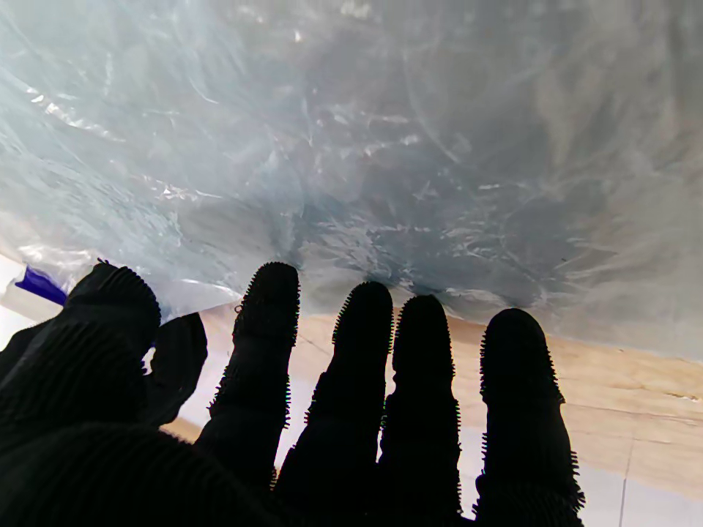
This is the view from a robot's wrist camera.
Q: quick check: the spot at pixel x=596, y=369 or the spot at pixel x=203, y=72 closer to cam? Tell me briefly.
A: The spot at pixel x=203, y=72, I think.
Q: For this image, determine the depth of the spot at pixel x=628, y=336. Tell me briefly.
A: About 120 millimeters from the camera.
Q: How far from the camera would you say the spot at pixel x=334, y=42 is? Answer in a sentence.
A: It's roughly 70 millimeters from the lens.
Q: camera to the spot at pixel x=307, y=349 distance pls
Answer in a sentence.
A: The depth is 352 millimeters.
